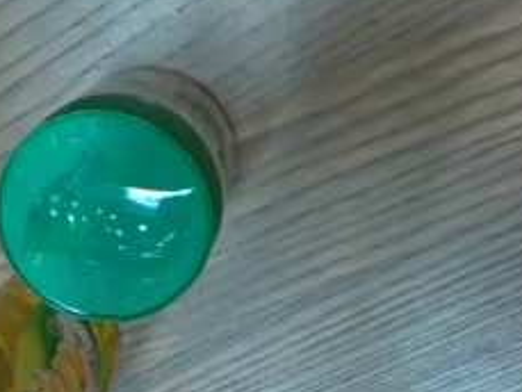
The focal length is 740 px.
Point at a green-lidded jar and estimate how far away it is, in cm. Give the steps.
Position in the image: (117, 172)
Edge pixels: (48, 118), (199, 270)
Span in pixels = √((199 - 48)² + (270 - 118)²) = 214 px
True span ≈ 6.1 cm
Distance = focal length · true span / span in pixels = 740 · 6.1 / 214 = 21.1 cm
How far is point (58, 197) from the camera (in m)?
0.21
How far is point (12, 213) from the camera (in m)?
0.22
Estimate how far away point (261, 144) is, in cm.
28.8
